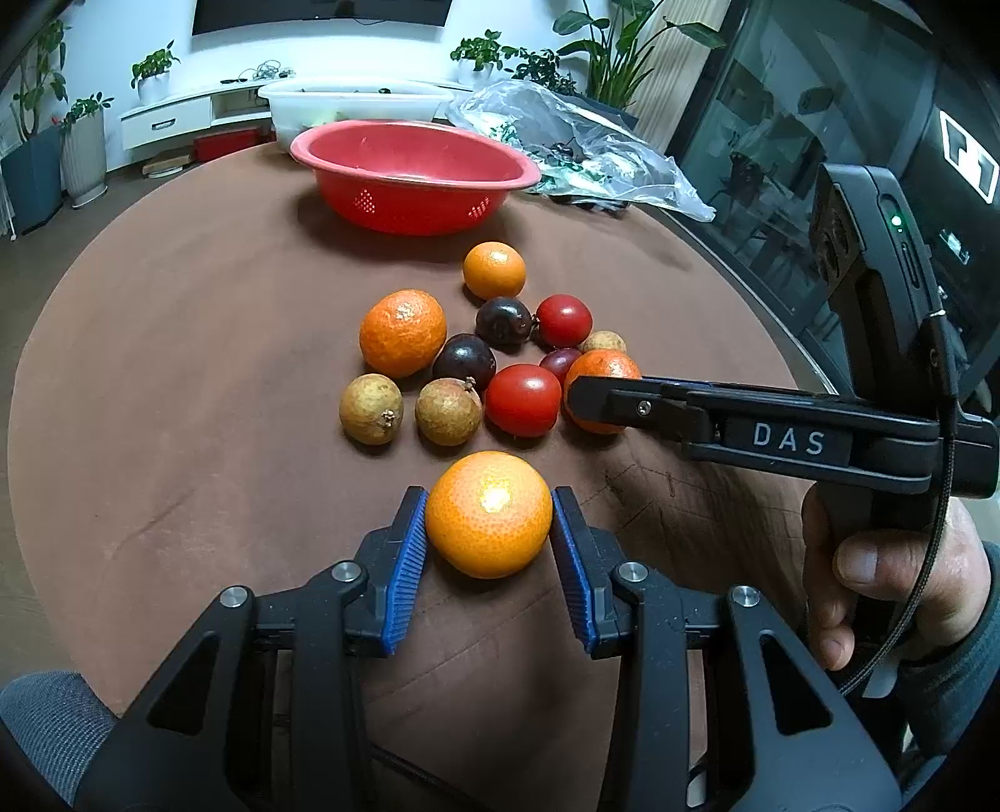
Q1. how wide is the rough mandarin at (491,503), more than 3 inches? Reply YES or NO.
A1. NO

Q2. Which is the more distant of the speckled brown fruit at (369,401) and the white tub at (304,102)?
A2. The white tub, by depth.

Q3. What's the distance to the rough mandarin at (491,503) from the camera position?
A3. 101 millimetres.

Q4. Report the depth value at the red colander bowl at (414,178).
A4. Its depth is about 192 millimetres.

